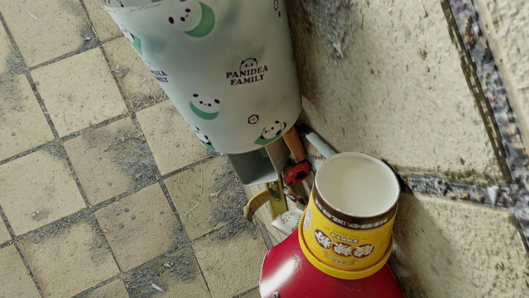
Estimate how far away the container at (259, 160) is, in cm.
78.1
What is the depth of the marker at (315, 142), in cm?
60.9
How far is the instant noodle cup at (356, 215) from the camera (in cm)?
45.2
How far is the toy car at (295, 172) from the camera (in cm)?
78.4
